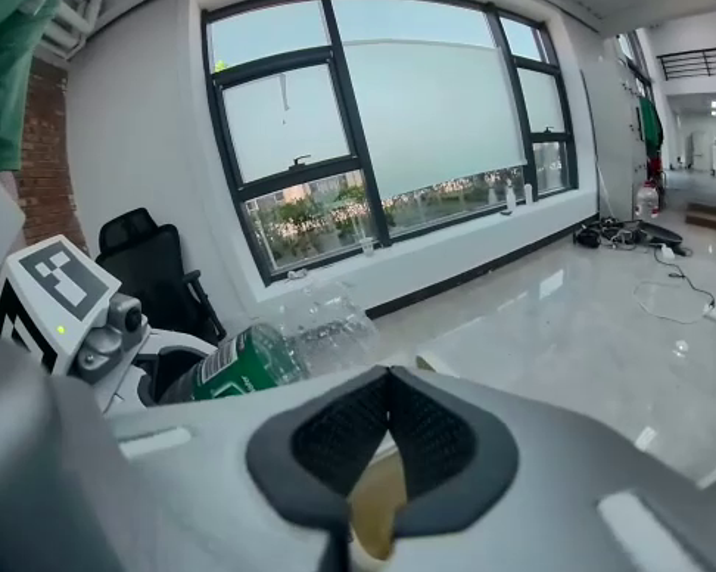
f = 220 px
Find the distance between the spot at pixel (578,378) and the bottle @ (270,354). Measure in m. Roughly 1.10 m.
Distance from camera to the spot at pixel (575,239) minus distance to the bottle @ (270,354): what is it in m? Roughly 1.30 m.
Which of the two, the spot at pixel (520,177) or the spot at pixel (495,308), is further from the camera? The spot at pixel (520,177).
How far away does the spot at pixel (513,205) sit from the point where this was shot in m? Roughly 1.62 m.
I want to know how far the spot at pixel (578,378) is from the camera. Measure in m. Roughly 0.62 m.
